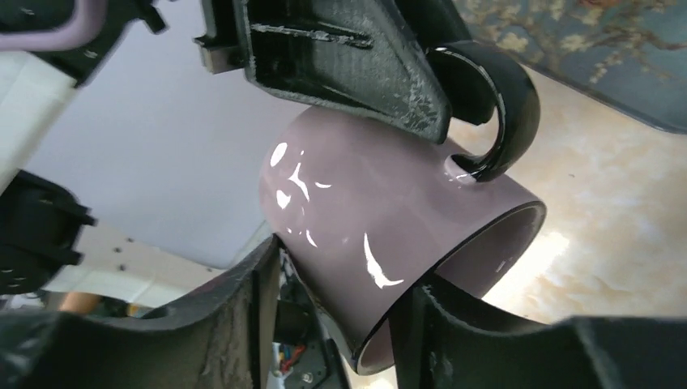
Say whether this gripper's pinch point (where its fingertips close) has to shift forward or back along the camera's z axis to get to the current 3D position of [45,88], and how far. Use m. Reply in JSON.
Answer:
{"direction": "forward", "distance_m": 0.057}

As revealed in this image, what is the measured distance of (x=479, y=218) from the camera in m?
0.099

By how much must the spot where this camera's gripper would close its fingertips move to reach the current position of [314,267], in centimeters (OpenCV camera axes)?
(-0.6, 0.3, -3.2)

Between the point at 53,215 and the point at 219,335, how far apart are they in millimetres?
359

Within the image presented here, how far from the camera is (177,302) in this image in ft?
0.268

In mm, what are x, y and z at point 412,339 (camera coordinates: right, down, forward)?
(18, 38, 92)

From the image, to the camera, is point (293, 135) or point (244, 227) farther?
point (244, 227)

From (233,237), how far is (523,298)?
25.45 inches

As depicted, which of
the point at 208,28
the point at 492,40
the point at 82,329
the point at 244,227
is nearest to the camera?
the point at 82,329

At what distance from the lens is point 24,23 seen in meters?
0.175

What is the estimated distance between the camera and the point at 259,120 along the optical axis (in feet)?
2.152

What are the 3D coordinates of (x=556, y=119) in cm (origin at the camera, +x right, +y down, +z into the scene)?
(22.5, -8.2, 36.7)

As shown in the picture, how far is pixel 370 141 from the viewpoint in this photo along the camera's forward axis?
0.387ft

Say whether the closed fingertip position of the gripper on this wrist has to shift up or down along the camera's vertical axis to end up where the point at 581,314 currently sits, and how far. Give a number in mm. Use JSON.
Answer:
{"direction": "down", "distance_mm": 78}

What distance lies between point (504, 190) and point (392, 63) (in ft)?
0.165

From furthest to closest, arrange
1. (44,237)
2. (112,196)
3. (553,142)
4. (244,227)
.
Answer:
(244,227), (112,196), (553,142), (44,237)

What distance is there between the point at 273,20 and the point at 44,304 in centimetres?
59.8

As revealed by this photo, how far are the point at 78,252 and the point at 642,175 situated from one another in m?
0.510

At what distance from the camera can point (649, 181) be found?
287 mm

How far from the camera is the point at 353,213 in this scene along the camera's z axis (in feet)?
0.360

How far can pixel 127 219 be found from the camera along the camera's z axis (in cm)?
70.0

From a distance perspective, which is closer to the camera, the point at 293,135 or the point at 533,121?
the point at 533,121

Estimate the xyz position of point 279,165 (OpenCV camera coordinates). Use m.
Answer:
(-0.025, -0.012, 0.135)

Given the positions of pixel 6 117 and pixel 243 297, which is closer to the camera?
pixel 243 297

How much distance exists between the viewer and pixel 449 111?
93 mm

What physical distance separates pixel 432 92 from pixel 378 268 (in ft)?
0.166

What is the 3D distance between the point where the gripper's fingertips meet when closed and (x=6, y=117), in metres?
0.230
